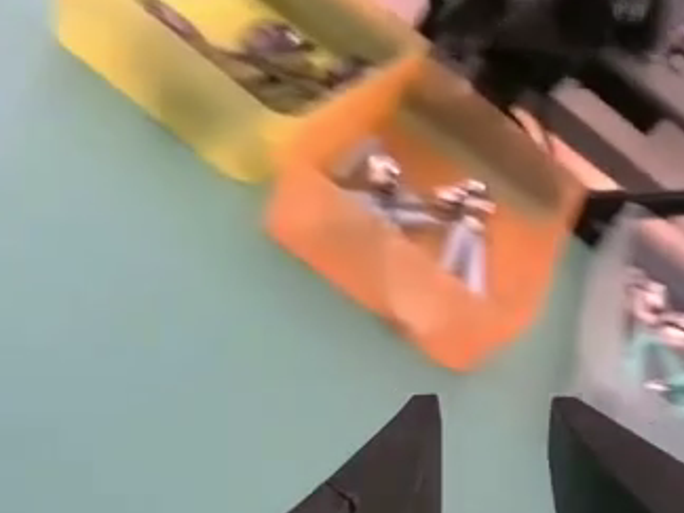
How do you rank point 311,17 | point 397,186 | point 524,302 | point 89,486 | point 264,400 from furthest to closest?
point 311,17
point 397,186
point 524,302
point 264,400
point 89,486

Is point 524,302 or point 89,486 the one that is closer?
point 89,486

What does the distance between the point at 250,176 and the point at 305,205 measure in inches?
2.46

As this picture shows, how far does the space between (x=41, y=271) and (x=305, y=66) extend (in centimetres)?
32.6

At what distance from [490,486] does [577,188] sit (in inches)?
11.89

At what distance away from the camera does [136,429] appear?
329 millimetres

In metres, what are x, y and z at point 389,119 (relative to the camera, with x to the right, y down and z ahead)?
(0.045, -0.123, 0.628)

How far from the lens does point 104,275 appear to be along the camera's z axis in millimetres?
383

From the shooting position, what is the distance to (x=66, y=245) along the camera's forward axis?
386 millimetres

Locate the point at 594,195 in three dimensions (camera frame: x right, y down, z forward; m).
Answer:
(0.243, -0.060, 0.638)

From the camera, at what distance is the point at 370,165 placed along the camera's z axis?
0.544 metres

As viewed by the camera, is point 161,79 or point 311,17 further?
point 311,17

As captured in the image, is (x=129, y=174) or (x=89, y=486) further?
(x=129, y=174)

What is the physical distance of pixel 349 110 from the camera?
51.1 cm

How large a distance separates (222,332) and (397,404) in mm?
112

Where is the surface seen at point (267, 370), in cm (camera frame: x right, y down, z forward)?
(-4.0, 6.4, 38.5)

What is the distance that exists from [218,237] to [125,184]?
62 millimetres

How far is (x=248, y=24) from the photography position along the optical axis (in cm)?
63.0

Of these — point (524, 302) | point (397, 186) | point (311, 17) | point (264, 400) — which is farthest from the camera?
point (311, 17)

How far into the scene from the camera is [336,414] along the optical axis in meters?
0.385

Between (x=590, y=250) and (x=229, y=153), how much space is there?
36.9cm

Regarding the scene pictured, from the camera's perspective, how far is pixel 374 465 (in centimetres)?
7.8

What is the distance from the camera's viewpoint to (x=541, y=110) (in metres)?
0.657
